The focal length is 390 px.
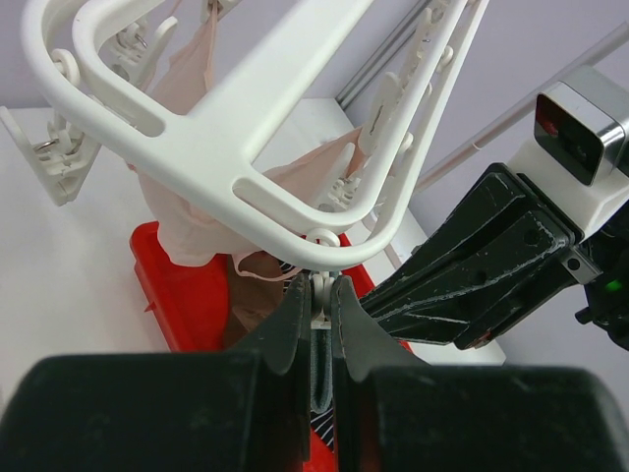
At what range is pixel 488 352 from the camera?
31.26 inches

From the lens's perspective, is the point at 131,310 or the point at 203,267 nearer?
the point at 131,310

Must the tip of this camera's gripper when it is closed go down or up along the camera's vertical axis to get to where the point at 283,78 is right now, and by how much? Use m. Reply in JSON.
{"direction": "up", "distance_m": 0.075}

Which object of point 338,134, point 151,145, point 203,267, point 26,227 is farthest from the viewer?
point 338,134

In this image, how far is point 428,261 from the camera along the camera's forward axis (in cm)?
21.4

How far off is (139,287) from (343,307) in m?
0.40

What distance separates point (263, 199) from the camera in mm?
116

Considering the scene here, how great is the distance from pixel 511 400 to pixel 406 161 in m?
0.13

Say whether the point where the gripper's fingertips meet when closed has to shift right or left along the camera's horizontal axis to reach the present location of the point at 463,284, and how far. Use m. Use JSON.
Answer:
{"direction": "right", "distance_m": 0.075}

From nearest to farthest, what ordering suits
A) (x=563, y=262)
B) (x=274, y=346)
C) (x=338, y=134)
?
(x=274, y=346) < (x=563, y=262) < (x=338, y=134)

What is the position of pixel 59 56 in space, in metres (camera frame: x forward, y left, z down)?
(0.103, 0.071, -0.049)

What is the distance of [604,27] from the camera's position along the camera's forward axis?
23.34 inches

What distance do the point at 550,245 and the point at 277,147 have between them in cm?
58.1

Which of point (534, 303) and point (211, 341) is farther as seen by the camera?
point (211, 341)

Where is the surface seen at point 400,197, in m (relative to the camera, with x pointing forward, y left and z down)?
(0.139, -0.029, -0.014)

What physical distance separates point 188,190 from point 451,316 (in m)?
0.18

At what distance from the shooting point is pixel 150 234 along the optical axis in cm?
40.3

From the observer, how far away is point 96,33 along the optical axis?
4.47 inches

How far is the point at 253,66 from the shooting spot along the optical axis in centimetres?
13.1

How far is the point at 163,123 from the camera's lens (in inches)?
4.27

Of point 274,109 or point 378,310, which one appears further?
point 378,310

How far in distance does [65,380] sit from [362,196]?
110 mm

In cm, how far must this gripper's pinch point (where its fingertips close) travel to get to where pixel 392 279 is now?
7.9

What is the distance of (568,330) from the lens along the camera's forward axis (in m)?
0.74

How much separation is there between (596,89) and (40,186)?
1.679 ft

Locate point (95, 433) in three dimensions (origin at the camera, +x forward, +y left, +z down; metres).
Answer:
(0.031, 0.018, 0.016)

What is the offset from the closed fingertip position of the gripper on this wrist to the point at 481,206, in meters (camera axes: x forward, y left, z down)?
(0.058, -0.086, -0.035)
